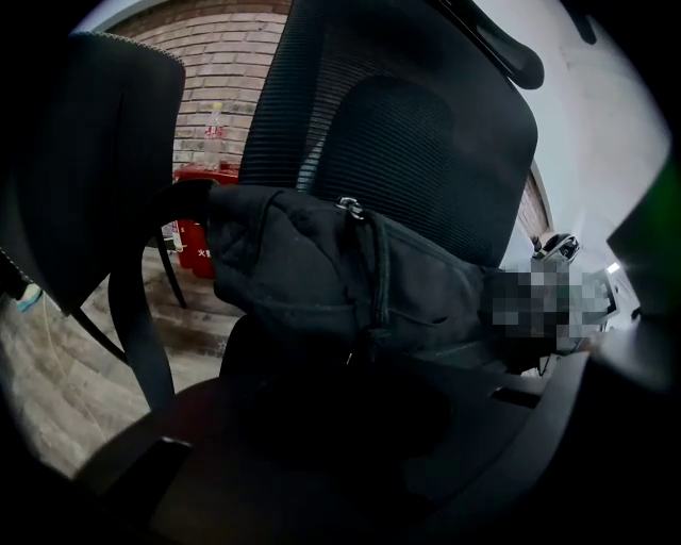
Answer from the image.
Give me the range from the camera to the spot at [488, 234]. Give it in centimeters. It's 36.0 cm away.
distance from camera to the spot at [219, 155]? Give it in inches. That's 19.9 in.
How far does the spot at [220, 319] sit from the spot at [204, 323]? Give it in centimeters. My estimate is 6.9 cm.
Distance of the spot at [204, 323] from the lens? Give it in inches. 20.6 in.
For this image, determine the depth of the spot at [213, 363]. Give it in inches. Approximately 17.0 in.
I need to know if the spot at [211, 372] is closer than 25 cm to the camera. no
